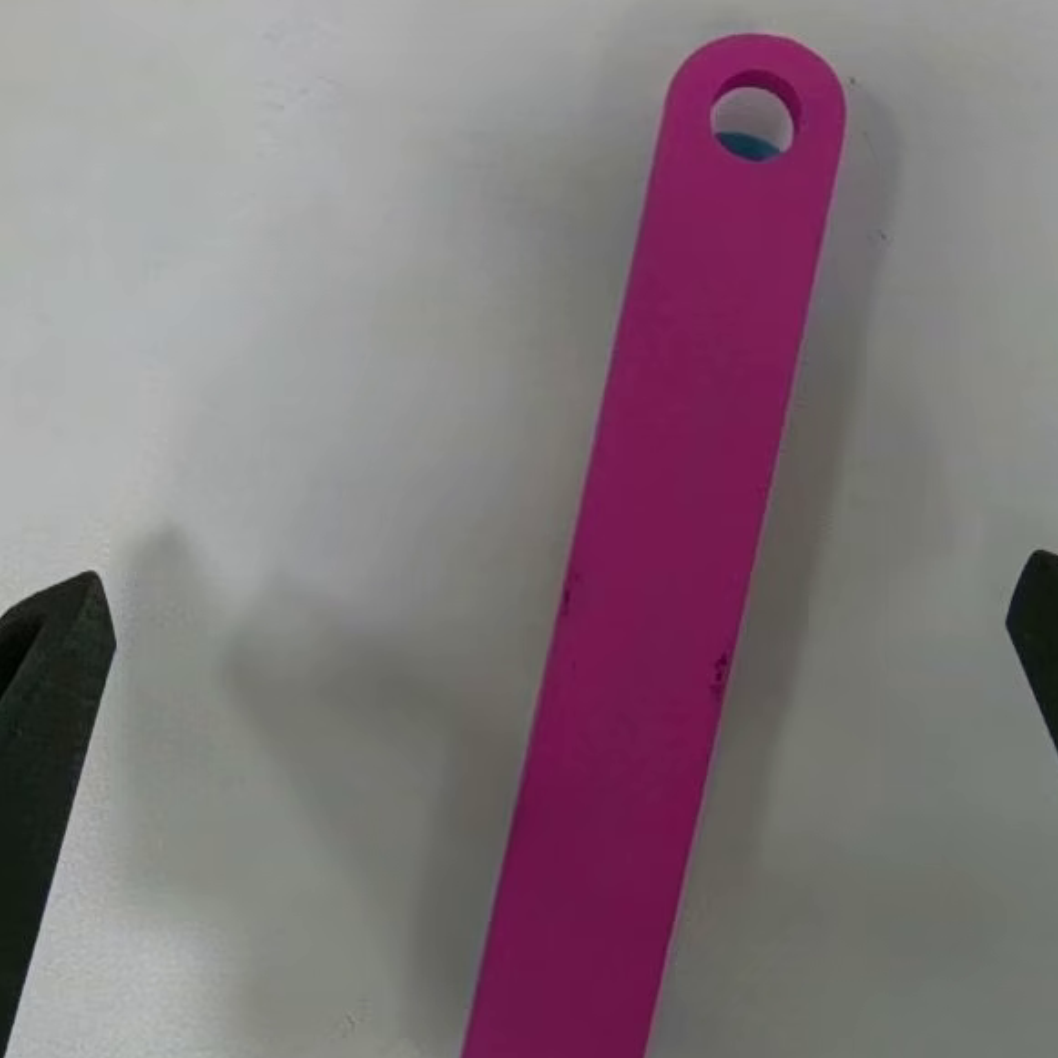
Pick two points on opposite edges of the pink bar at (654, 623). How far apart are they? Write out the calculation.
Actual size ≈ 1.9 cm
Edge pixels: (559, 603), (736, 641)
Size in pixels = √((736 − 559)² + (641 − 603)²) = 181 px
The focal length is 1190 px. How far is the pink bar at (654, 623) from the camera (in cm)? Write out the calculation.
Distance from the camera = focal length × actual size / size in pixels = 1190 × 1.9 / 181 = 12.5 cm
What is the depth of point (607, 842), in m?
0.127
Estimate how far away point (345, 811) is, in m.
0.143
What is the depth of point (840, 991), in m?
0.141
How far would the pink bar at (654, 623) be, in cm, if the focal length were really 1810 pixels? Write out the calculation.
Distance from the camera = focal length × actual size / size in pixels = 1810 × 1.9 / 181 = 19.0 cm
